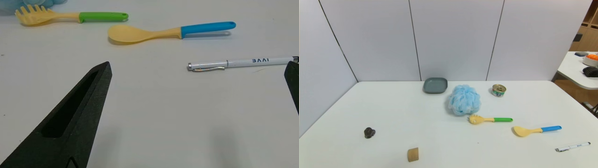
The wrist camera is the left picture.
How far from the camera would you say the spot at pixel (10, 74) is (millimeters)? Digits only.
299
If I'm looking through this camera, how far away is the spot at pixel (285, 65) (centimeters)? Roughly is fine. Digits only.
26
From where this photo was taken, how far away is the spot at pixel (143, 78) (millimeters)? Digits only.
270
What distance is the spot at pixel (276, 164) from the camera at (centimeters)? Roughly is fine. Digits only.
18
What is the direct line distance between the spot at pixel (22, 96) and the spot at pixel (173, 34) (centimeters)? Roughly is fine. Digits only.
20
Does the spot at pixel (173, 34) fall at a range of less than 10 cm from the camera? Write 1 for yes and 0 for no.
0
